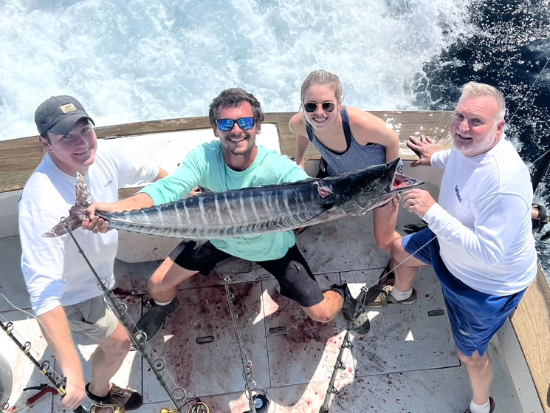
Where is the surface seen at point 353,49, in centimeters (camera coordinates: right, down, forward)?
(125, -250, 726)

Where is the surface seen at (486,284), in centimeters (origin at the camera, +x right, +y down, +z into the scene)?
(106, 39, 230)

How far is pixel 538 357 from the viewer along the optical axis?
2.61 metres

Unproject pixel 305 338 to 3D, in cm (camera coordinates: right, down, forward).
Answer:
(21, 91, 317)

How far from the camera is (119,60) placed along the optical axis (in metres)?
6.93

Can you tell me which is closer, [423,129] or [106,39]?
[423,129]

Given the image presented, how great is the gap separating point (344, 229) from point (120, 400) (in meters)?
1.99

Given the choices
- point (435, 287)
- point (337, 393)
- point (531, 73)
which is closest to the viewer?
point (337, 393)

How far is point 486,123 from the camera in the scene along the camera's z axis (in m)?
2.07

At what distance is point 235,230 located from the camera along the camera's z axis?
2.34 metres

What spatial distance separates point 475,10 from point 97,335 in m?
7.83

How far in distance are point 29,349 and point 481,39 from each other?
7510 millimetres

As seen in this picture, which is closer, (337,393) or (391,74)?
(337,393)

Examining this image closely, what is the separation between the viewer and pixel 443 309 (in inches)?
130

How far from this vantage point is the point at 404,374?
3031 mm

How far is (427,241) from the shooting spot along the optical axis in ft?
9.18

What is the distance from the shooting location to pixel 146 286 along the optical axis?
3383 mm

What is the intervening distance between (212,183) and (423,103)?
16.8 feet

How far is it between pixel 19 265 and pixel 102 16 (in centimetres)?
523

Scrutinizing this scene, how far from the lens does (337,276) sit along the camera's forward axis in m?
3.47

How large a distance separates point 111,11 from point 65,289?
6281 mm

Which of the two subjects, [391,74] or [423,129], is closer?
[423,129]

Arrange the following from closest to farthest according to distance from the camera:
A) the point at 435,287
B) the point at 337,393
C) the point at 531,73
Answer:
1. the point at 337,393
2. the point at 435,287
3. the point at 531,73
